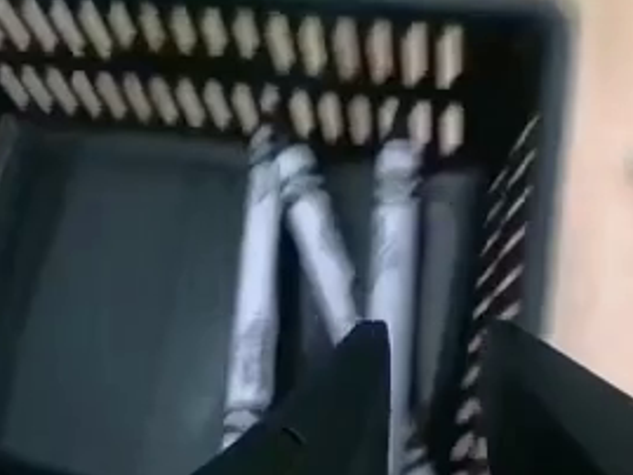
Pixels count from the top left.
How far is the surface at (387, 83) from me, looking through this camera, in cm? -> 15.5 centimetres
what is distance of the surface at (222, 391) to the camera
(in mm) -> 169 millimetres
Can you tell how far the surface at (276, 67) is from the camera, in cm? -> 15.9 centimetres
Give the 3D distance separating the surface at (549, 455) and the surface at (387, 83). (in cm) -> 9.8 centimetres
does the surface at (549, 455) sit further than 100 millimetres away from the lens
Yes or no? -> No
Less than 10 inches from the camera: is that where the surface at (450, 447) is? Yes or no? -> Yes
